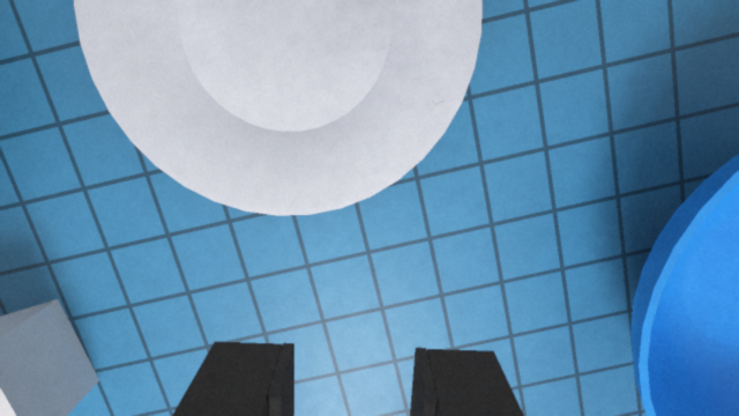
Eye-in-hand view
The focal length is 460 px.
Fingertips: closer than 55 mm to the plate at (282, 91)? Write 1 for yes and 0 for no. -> 0
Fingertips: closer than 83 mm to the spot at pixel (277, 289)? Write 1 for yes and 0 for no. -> 0
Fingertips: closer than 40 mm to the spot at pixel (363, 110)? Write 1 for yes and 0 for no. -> 0
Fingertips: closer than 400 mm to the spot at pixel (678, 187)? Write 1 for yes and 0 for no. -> 1
